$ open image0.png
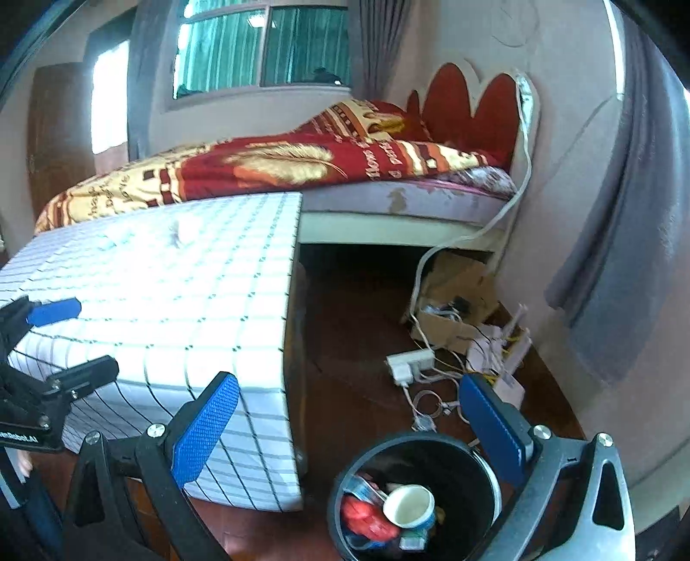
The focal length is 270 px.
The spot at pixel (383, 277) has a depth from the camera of 113.3 centimeters.
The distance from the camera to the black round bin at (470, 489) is 30.8 centimeters.
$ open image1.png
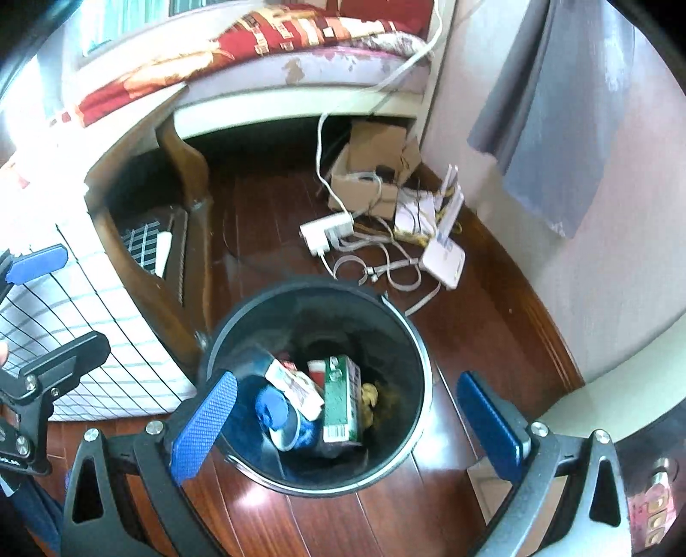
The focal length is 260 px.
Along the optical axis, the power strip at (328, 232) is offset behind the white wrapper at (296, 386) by 26.3 centimeters.
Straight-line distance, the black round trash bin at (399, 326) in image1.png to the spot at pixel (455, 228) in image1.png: 60.0 centimeters.
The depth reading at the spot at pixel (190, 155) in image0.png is 71.4 centimeters.
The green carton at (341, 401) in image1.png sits 35.7 centimeters from the camera.
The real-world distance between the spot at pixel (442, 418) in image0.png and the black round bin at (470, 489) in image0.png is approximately 30.5 centimeters.
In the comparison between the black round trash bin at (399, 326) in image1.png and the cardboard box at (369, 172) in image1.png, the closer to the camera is the black round trash bin.
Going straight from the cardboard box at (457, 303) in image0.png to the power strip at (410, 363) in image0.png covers 38.1 centimeters.
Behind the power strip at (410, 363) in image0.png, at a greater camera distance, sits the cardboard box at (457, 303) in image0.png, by 24.6 centimeters.
